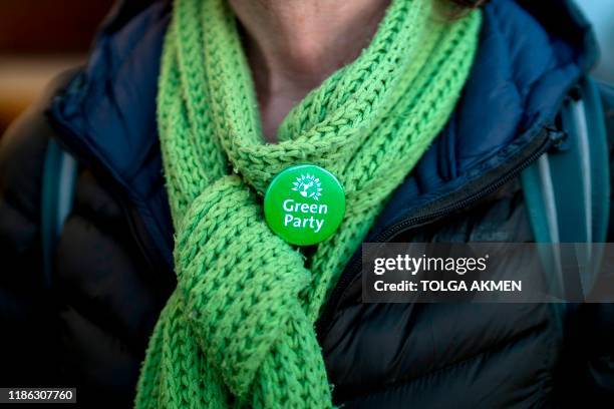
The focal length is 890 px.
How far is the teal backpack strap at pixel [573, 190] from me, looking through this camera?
About 44.5 centimeters.
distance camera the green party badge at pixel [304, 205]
About 43.0 centimeters.
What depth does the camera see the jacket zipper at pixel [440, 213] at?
About 42.8 centimeters.
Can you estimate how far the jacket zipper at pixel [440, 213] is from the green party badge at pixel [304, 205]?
About 6.6 centimeters.
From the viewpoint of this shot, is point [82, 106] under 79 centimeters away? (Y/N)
Y.
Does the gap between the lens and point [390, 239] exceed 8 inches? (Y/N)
Y.
